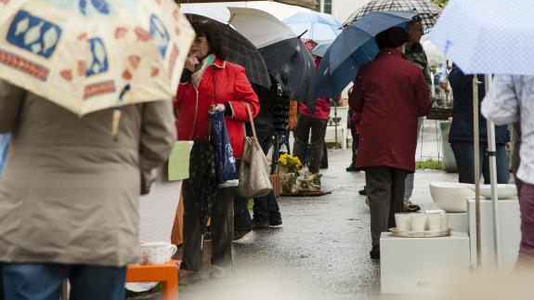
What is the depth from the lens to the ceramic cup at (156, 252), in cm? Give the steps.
Edge pixels: (141, 250), (177, 250)
Physical span across the line of sight ≈ 20.1 cm
Apparent span = 177 - 141 = 36 px
Focal length ≈ 2210 px
Depth = focal length · physical span / apparent span = 2210 · 20.1 / 36 = 1233.9 cm
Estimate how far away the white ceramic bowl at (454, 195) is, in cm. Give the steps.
Edge pixels: (430, 194), (474, 194)
Physical span across the line of sight ≈ 35.1 cm
Apparent span = 474 - 430 = 44 px
Depth = focal length · physical span / apparent span = 2210 · 35.1 / 44 = 1763.0 cm
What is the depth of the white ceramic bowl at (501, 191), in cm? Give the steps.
Edge pixels: (468, 187), (515, 187)
Physical span across the line of sight ≈ 35.1 cm
Apparent span = 515 - 468 = 47 px
Depth = focal length · physical span / apparent span = 2210 · 35.1 / 47 = 1650.4 cm
